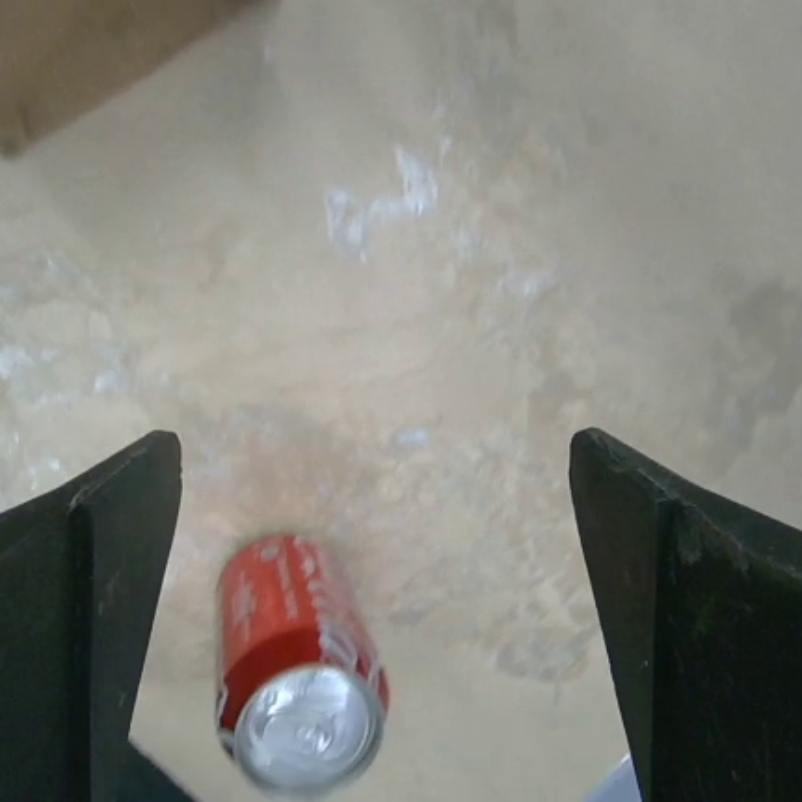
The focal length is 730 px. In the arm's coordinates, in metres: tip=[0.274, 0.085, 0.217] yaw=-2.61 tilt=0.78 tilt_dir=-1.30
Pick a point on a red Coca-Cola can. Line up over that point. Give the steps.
Red Coca-Cola can: at (304, 689)
Going straight down, the gripper lands at: (275, 338)
Offset right in the picture ≈ -0.004 m
Offset up in the picture ≈ -0.112 m
Picture right, in the arm's axes = (cos(yaw), sin(yaw)) = (cos(-2.61), sin(-2.61)) = (-0.862, -0.507)
Picture up, in the arm's axes = (-sin(yaw), cos(yaw)) = (0.507, -0.862)
Move = offset right × picture right + offset up × picture up = -0.004 × (-0.862, -0.507) + (-0.112) × (0.507, -0.862) = (-0.053, 0.099) m
New position = tip + move = (0.274, 0.085) + (-0.053, 0.099) = (0.221, 0.184) m
Length of the move = √((-0.053)² + 0.099²) = 0.112 m
Already lined up (within 0.02 m)? 0.112 ≥ 0.02, so no
